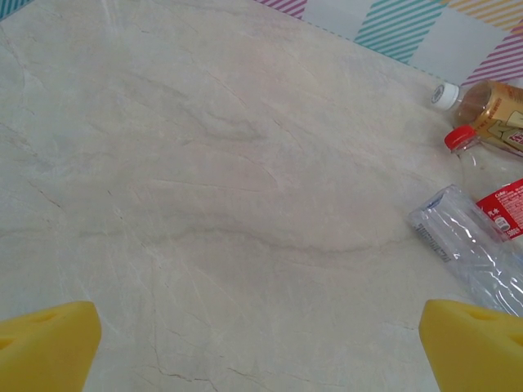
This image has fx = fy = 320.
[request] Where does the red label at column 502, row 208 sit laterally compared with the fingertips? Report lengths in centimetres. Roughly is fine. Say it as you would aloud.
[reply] Right by twenty-four centimetres.
